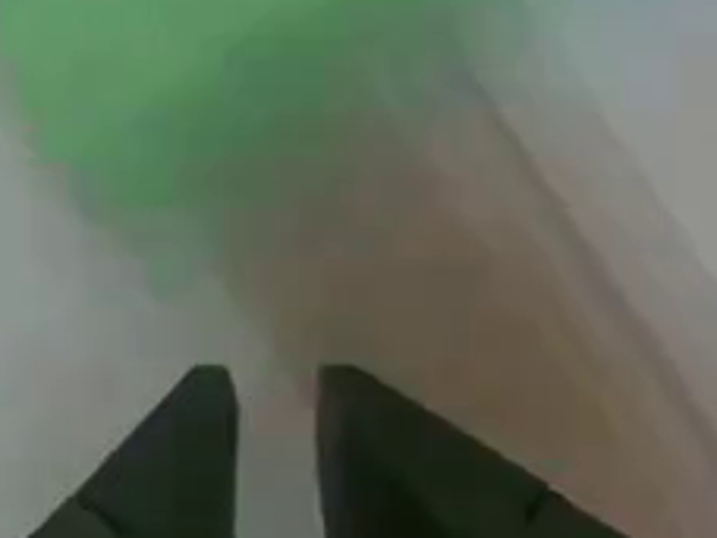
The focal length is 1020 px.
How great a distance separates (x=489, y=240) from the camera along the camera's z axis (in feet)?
0.375

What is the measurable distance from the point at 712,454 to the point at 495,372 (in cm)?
2.3

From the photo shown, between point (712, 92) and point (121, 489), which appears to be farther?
point (712, 92)

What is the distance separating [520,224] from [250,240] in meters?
0.029

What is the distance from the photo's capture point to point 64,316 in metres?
0.118

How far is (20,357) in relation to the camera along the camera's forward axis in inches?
4.68

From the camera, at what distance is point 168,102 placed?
4.56 inches

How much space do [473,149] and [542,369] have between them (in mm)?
25

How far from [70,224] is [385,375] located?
0.040 m

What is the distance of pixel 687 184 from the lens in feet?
0.369

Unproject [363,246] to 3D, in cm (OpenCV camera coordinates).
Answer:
(0.0, -0.3, 11.5)

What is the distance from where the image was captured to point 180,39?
4.54 inches

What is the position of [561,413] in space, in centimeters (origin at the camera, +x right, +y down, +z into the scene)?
(2.1, 1.5, 11.5)

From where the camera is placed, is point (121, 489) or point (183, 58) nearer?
point (121, 489)

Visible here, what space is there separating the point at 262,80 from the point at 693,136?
0.149 ft

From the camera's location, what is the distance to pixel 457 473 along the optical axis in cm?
8.1

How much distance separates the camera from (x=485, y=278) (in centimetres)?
11.5

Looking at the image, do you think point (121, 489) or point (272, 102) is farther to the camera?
point (272, 102)

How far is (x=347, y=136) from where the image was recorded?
115 millimetres

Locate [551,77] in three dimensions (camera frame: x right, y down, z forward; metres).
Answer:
(0.020, -0.020, 0.113)

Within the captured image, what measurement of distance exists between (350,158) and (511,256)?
0.020 meters
